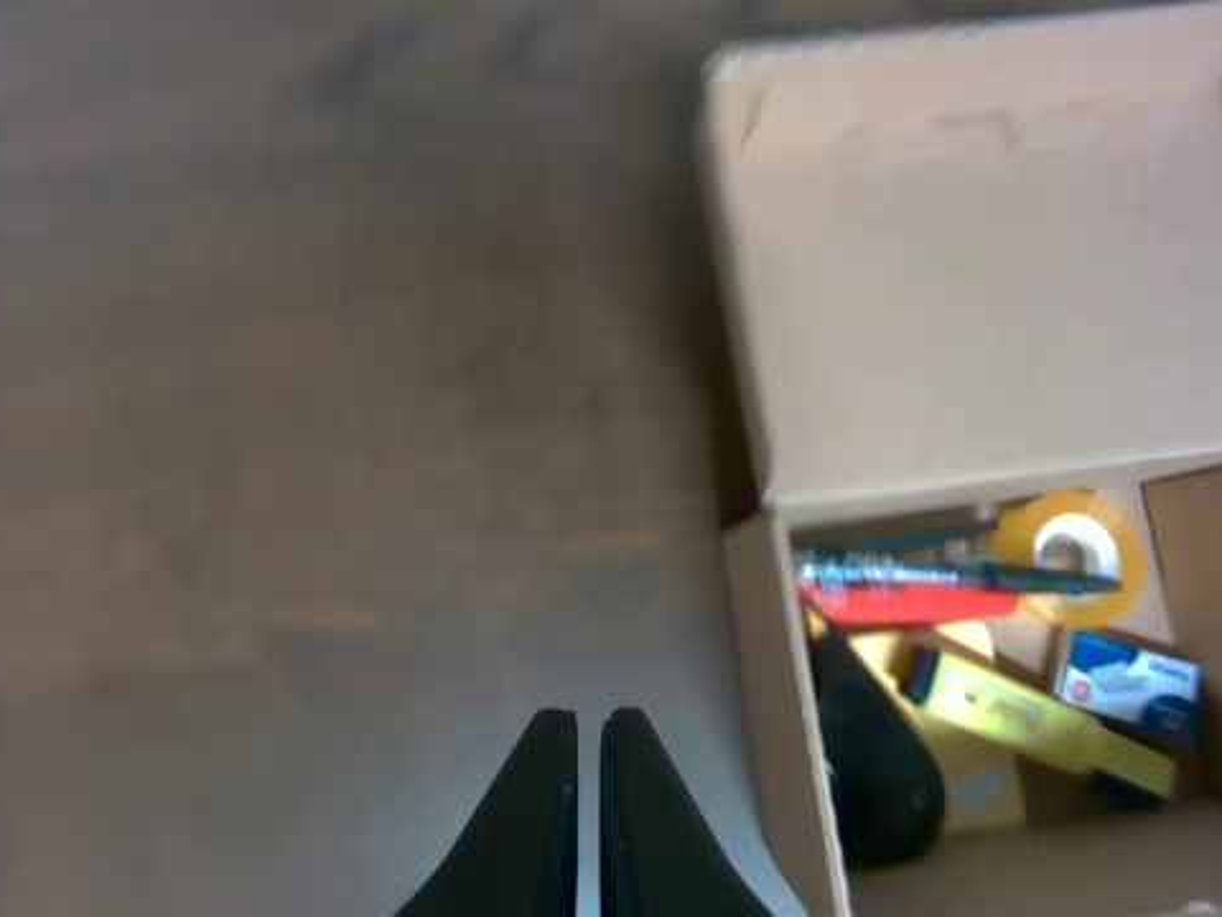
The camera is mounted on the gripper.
Prompt: To tow the yellow highlighter near (961, 691) closer to the centre of the photo, which side of it should the rope be tied to, left or right? Answer in JSON.
Response: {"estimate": "left"}

Prompt: In photo terms, if a rope tied to the tape roll near (1062, 523) is pulled leftwards, does the tape roll near (1062, 523) move toward the centre or away from the centre? Answer in JSON.
Response: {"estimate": "toward the centre"}

Prompt: If this photo were rotated 180 degrees, which side would the yellow highlighter near (961, 691) be on, right or left? Answer in JSON.
Response: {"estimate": "left"}

Prompt: Suppose a fan blew on the tape roll near (1062, 523) from the side that faces away from the centre of the picture. Which way would it get pushed, right or left? Answer in JSON.
Response: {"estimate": "left"}

